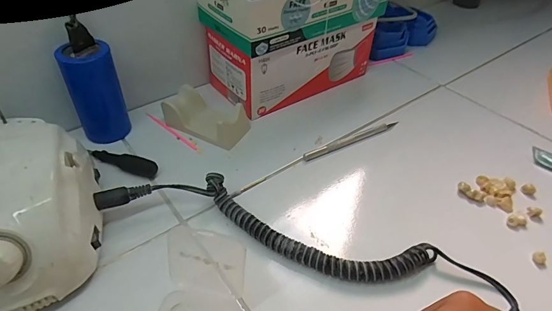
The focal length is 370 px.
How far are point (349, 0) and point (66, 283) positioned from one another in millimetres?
386

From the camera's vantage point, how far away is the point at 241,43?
383 millimetres

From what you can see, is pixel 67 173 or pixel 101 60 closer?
pixel 67 173

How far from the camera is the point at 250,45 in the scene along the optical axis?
0.376m

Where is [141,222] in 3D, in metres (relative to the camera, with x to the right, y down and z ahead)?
(-0.122, 0.060, 0.338)

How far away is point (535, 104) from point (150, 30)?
52.4cm

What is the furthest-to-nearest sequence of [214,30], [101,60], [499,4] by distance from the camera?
[499,4]
[214,30]
[101,60]

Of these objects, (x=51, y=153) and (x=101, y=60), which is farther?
(x=101, y=60)

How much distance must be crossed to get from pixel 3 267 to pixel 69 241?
4.1 cm

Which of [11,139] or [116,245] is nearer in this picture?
[11,139]

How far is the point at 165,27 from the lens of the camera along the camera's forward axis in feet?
1.784

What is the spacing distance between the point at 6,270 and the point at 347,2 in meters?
0.395

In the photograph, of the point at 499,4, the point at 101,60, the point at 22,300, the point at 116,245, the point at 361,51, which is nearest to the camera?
the point at 22,300

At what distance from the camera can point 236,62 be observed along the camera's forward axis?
0.414 m

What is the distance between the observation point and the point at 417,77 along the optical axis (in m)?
0.560

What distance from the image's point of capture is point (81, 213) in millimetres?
286

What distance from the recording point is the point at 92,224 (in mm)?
298

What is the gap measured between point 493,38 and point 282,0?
0.576 m

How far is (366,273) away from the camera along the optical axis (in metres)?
0.292

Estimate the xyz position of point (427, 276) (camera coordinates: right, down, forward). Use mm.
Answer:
(125, 100, 307)

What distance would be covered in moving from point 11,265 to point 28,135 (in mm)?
107

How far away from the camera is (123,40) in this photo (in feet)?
1.748

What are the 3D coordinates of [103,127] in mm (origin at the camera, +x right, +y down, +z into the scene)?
(-183, -29, 395)
